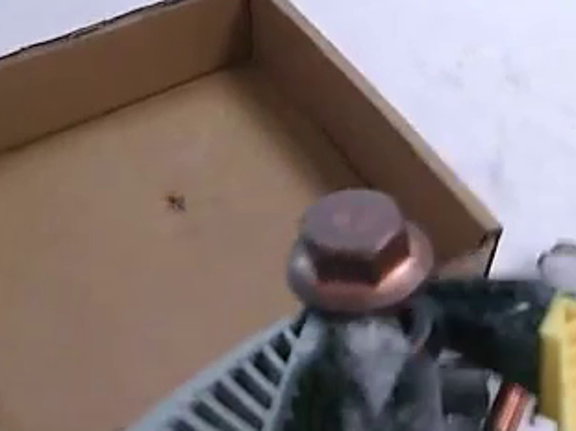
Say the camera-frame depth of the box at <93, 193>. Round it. About 31 cm.
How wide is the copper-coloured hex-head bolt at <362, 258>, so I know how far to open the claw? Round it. About 2 cm.
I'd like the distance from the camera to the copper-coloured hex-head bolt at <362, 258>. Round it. About 12 cm.
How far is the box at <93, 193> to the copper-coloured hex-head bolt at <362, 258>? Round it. About 22 cm.
